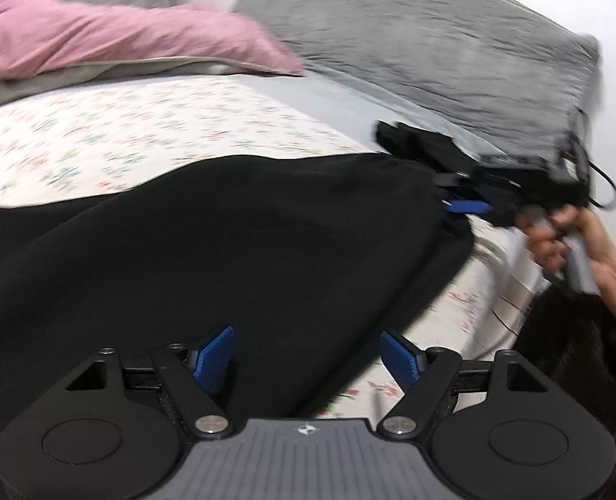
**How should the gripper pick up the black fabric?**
Pinch a free edge or fold and lift it gently, taking care not to grab the sheet below.

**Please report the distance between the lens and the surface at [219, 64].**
76.3 centimeters

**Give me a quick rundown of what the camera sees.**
A black garment or cloth is spread across a bed with a white sheet printed with small reddish flowers. Pink fabric and a textured grey cover lie toward the back, and black gripper jaws with blue pads show at the bottom. On the right, a person's hand holds another gripper device with a blue tip near the far end of the black fabric.

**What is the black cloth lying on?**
It's lying on the white sheet with the small flower print.

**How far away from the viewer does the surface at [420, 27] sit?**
88.7 centimeters

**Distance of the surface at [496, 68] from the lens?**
77.4 centimeters

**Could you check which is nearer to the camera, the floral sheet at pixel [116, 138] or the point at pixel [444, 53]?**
the floral sheet

